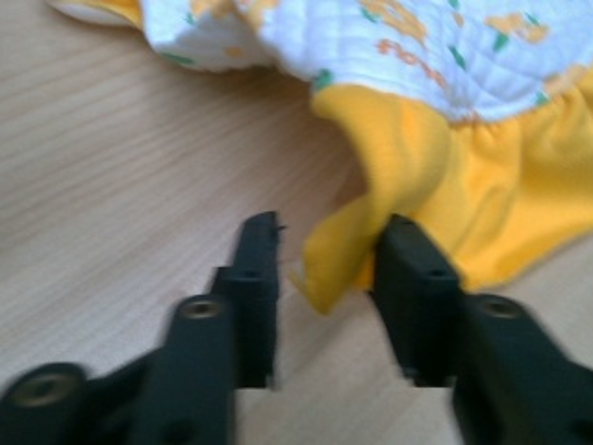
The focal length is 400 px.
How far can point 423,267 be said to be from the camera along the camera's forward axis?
7.7 cm

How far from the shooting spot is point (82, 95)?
6.90 inches

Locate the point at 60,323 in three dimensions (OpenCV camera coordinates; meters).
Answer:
(-0.080, 0.034, 0.134)

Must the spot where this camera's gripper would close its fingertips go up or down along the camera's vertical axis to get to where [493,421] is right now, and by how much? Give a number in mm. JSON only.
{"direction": "down", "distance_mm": 23}

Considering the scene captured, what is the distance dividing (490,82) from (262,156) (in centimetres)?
9.9

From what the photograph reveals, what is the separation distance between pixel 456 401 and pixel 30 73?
20.6 centimetres

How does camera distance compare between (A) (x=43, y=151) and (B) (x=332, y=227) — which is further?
(A) (x=43, y=151)

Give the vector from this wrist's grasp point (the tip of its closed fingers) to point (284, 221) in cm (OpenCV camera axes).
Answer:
(-1.2, -0.8, 5.4)

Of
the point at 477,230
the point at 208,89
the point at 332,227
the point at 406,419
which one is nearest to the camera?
the point at 332,227

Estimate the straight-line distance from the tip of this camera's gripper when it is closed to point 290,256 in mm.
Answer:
49

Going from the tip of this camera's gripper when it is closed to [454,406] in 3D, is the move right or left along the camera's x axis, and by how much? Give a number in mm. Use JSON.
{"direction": "right", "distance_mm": 23}

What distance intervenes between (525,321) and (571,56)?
165 mm

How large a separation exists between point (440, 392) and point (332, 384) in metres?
0.040

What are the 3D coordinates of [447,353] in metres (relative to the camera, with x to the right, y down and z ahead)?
(0.029, 0.025, 0.078)

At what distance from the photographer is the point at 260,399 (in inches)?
5.29

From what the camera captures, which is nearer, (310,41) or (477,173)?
(310,41)

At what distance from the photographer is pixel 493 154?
0.549 ft

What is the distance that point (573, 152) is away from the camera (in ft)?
0.587

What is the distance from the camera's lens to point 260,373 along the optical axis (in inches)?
3.09

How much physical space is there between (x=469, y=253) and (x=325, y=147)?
0.256 feet

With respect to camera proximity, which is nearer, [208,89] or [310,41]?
[310,41]

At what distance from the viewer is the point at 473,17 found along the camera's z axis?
0.544 ft

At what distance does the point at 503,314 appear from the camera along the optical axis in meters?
0.068

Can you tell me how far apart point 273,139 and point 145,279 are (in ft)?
0.274

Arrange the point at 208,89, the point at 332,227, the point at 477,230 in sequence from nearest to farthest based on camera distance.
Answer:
the point at 332,227, the point at 477,230, the point at 208,89

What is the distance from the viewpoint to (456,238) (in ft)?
0.498

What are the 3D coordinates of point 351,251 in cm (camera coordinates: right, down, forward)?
(1.3, 0.7, 9.8)
